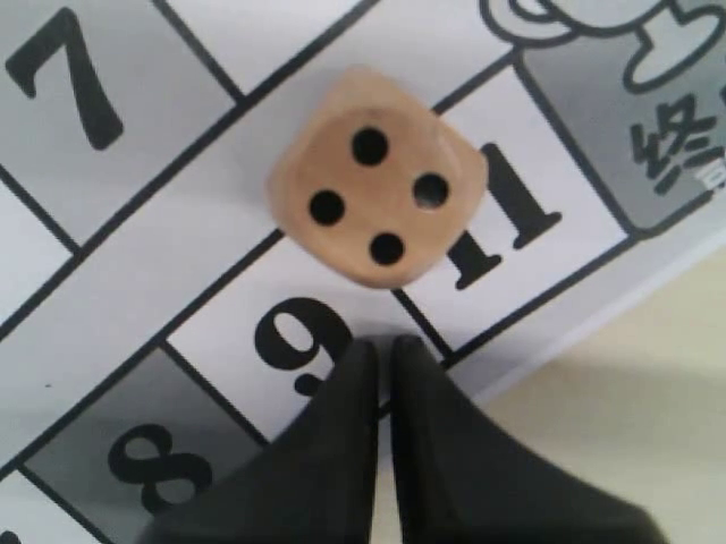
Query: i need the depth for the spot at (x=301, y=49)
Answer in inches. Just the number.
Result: 4.2
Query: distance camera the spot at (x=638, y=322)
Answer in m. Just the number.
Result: 0.122
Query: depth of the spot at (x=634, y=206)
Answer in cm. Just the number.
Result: 11.6
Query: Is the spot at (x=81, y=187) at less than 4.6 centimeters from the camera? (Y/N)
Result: N
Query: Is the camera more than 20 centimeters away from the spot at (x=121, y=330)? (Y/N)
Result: N
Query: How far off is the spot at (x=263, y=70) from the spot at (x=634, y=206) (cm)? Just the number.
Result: 8.0
